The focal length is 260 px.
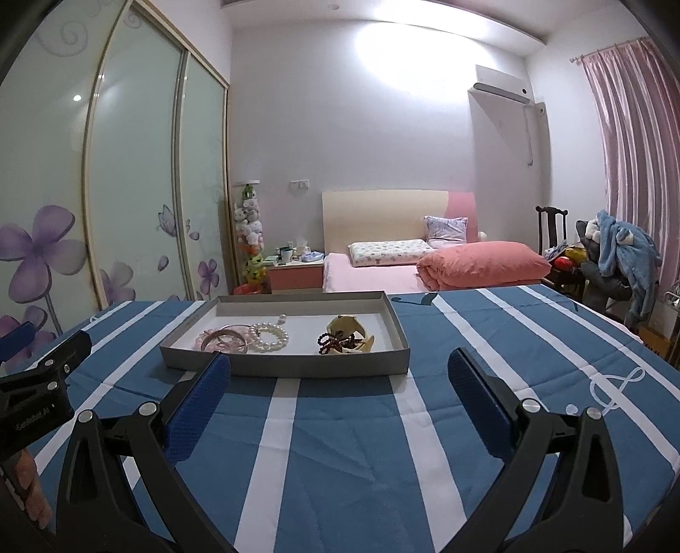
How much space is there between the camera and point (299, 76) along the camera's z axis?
1.964 metres

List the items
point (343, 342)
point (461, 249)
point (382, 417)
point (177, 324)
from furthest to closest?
point (461, 249)
point (177, 324)
point (343, 342)
point (382, 417)

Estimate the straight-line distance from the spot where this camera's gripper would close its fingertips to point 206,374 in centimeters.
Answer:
6.7

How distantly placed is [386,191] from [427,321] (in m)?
2.009

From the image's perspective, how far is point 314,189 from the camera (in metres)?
2.262

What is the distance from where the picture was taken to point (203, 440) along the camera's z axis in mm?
187

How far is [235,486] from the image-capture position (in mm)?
144

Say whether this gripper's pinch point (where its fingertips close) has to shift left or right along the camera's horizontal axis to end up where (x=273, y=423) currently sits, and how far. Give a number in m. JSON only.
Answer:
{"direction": "left", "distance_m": 0.065}

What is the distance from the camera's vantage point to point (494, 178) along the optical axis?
2.252m

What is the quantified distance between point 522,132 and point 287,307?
321.1 centimetres

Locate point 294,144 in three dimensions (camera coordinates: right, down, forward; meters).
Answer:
(-0.411, -1.194, 2.149)

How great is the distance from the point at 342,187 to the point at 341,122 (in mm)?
625

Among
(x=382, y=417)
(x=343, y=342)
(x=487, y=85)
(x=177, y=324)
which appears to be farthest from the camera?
(x=487, y=85)

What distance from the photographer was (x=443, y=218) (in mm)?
2239

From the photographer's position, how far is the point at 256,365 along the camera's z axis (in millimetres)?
284

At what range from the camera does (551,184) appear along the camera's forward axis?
2159 millimetres

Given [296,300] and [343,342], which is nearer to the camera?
[343,342]

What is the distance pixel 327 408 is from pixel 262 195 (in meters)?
2.301

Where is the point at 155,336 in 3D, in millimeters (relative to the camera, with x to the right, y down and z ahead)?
(-335, 109, 383)

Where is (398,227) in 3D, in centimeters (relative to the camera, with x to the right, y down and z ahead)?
(52.1, -43.6, 228.3)

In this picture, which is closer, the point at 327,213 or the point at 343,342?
the point at 343,342

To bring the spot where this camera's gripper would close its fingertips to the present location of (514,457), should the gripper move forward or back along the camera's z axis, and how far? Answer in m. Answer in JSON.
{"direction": "back", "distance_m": 0.087}

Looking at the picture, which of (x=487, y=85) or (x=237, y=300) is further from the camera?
(x=487, y=85)

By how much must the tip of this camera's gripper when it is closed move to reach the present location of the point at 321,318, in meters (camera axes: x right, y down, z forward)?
(-0.033, 0.037, 0.323)

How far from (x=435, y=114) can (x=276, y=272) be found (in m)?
2.115

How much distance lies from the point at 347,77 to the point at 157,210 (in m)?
2.035

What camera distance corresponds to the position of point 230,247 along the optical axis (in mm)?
2317
